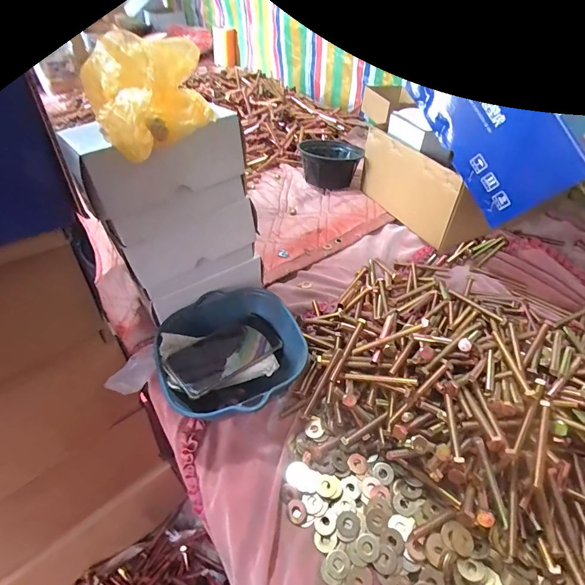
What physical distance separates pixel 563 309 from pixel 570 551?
39.7 centimetres

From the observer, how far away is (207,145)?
419 mm

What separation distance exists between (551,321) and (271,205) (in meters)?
0.589

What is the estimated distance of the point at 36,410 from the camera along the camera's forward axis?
1.448 ft

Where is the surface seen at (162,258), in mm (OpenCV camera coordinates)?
(-164, -43, 463)

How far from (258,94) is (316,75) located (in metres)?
0.408

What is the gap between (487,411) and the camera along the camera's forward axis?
0.429m

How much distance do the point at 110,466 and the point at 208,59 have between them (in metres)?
1.736

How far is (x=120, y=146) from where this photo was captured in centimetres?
34.7

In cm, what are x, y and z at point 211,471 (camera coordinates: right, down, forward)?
(-9.9, 21.9, 44.8)

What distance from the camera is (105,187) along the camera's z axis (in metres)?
0.373

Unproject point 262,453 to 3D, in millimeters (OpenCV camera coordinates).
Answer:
(-37, 199, 451)

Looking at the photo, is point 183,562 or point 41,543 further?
point 183,562

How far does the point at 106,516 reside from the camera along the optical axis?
2.156 feet

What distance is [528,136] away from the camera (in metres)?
0.534

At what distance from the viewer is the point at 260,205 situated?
832 mm

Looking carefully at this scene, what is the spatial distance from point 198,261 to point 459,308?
1.394 feet

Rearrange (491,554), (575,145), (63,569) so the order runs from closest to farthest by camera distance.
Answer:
(491,554) < (575,145) < (63,569)

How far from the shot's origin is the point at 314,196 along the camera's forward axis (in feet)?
2.866

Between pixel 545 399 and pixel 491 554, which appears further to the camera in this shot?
pixel 545 399

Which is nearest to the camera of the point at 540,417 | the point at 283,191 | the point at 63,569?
the point at 540,417

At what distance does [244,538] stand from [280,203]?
2.161 ft

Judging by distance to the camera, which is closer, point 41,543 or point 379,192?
point 41,543
